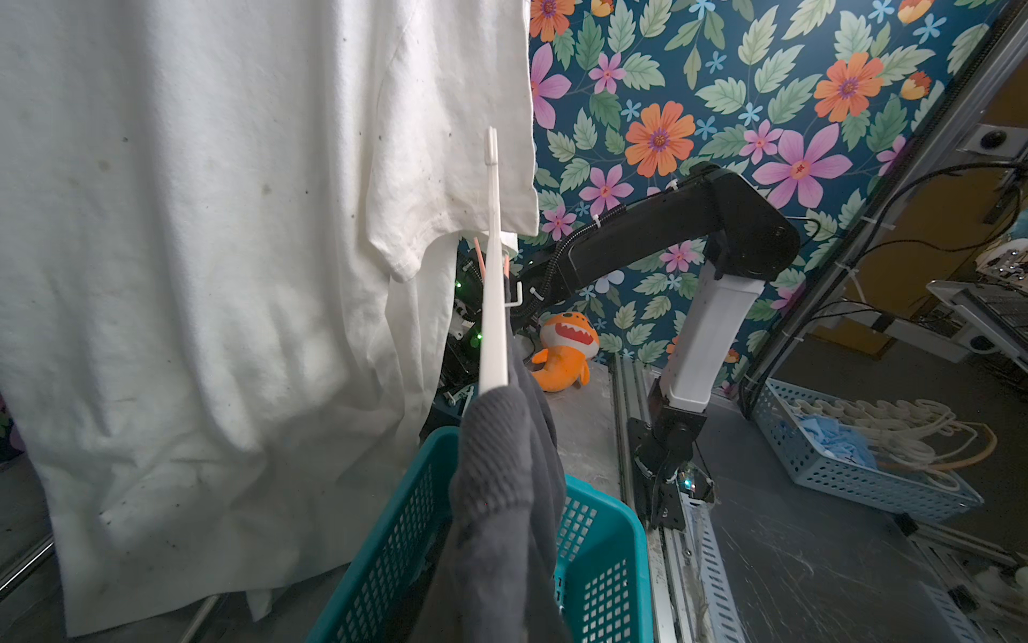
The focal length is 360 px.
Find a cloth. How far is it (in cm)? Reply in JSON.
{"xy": [840, 443], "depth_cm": 67.4}
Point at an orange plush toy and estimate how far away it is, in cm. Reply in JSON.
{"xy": [569, 338], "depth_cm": 74.3}
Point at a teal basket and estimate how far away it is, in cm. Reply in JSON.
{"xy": [601, 577], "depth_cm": 40.4}
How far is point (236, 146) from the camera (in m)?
0.246
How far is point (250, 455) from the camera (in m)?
0.335
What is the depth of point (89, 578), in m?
0.310
